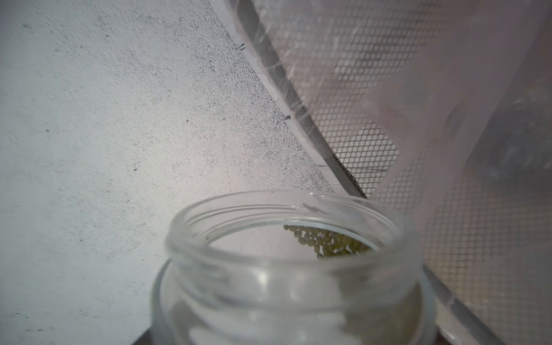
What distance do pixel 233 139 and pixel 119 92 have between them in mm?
165

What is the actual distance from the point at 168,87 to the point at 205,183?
156 mm

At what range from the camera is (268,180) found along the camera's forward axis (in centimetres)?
39.7

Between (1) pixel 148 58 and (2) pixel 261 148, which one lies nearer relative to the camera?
(1) pixel 148 58

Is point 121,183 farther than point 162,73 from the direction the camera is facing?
Yes

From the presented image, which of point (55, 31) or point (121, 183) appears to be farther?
point (121, 183)

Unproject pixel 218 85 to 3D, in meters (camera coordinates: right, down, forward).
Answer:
(-0.100, -0.143, 0.301)

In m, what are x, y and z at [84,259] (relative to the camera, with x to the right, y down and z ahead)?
(-0.363, 0.130, 0.351)

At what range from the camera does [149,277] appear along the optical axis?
15.96 inches

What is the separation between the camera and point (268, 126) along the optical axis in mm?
352

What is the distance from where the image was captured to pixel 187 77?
284 millimetres

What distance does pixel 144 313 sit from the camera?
44.2 cm

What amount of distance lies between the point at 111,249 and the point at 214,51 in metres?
0.378

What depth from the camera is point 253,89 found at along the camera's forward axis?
12.58 inches

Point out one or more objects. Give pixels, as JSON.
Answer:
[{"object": "clear glass jar", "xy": [286, 269]}]

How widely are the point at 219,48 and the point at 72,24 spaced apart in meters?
0.164

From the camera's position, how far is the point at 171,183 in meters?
0.342

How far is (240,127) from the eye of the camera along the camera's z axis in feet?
1.108
